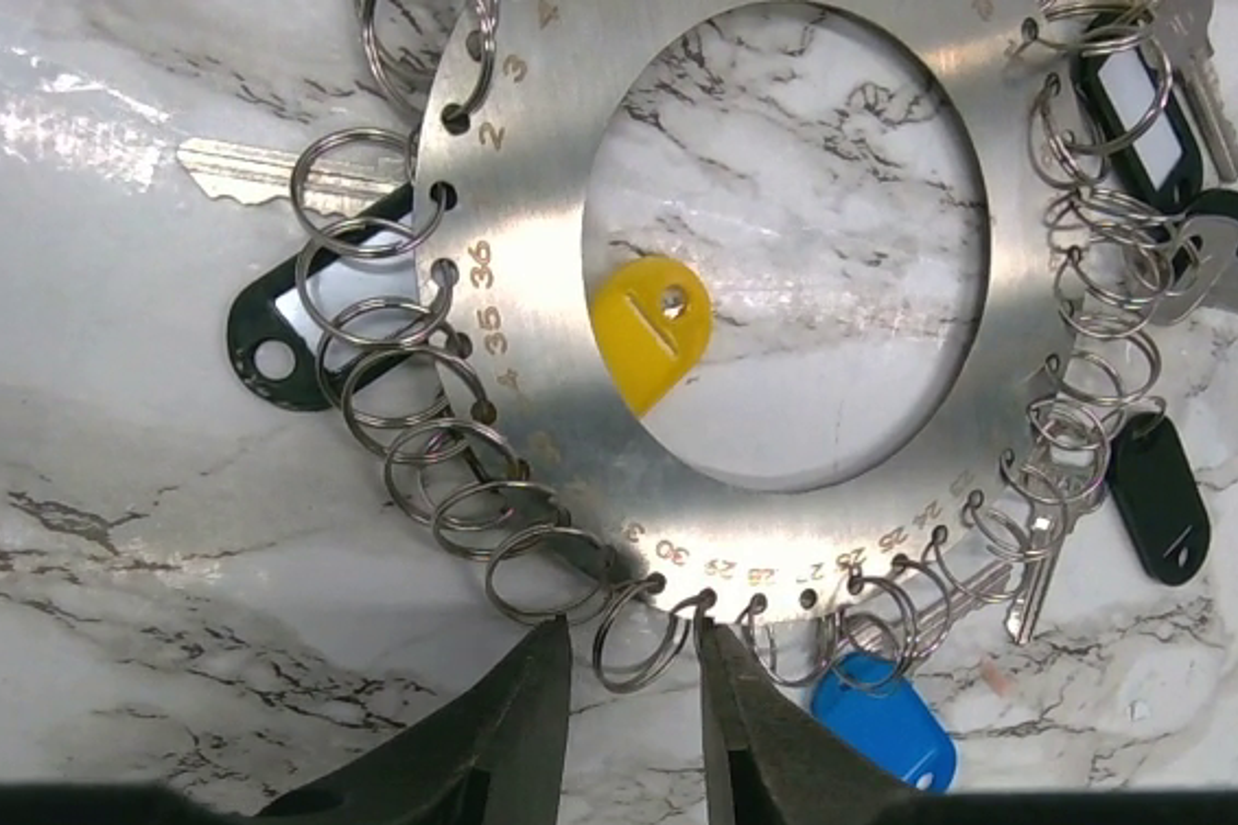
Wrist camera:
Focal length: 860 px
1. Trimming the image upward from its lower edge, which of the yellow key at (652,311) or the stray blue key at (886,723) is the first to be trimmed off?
the stray blue key
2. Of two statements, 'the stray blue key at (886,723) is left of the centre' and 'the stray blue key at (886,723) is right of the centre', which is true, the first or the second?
the second
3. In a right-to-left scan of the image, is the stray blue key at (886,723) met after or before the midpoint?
before
